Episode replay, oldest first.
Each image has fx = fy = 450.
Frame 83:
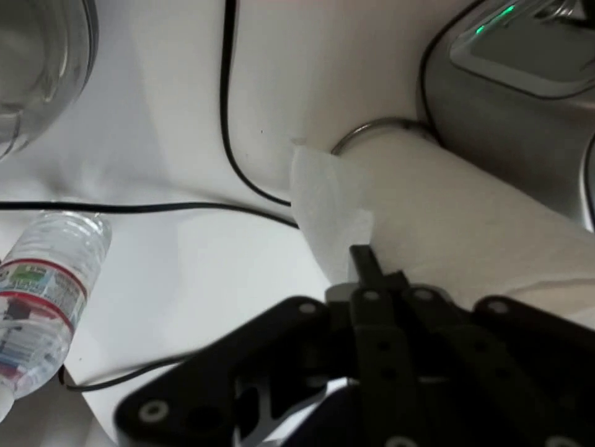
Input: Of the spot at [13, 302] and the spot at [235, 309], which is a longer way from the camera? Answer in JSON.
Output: {"value": "spot at [235, 309]"}
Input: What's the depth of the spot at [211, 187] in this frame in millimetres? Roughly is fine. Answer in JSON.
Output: {"value_mm": 413}
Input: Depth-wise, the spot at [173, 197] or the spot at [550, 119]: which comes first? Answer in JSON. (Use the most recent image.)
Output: {"value": "spot at [550, 119]"}
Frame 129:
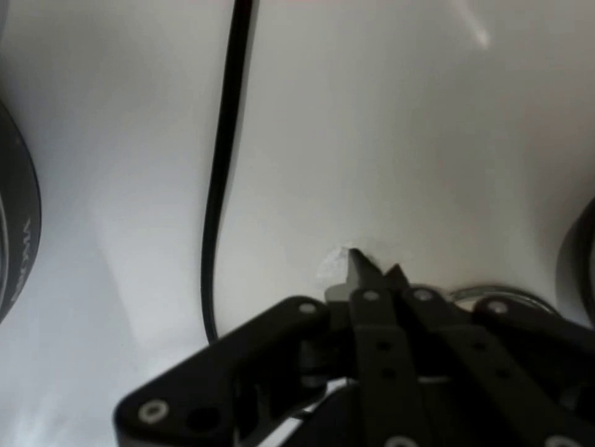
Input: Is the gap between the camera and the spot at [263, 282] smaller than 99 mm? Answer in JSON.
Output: {"value": false}
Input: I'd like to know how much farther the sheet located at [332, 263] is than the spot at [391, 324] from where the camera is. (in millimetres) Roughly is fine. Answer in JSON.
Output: {"value_mm": 116}
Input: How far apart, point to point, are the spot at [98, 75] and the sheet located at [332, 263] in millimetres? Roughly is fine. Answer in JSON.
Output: {"value_mm": 134}
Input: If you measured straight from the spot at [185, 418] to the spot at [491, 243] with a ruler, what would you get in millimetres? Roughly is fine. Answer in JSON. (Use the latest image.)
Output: {"value_mm": 192}
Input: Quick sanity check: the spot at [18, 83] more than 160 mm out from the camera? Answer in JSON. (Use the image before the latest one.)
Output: {"value": true}
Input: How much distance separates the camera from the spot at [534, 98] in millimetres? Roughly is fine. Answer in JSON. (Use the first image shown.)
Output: {"value_mm": 251}
